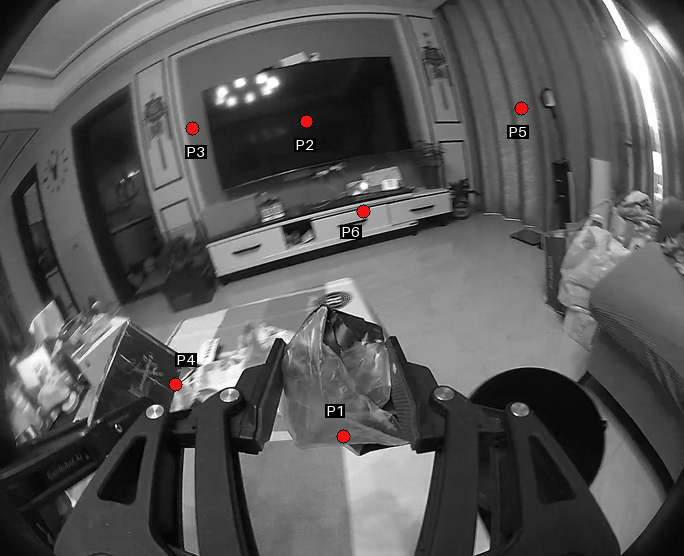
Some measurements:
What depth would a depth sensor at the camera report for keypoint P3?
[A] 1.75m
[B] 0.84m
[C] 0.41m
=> A
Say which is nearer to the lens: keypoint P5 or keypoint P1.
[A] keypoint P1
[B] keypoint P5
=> A
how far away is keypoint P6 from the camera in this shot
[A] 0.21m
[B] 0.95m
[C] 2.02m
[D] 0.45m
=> C
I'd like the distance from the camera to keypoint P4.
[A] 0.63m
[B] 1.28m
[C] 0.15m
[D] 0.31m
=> C
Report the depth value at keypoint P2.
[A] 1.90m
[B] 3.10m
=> A
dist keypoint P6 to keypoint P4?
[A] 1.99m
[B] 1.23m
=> A
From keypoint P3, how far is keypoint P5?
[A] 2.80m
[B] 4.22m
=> A
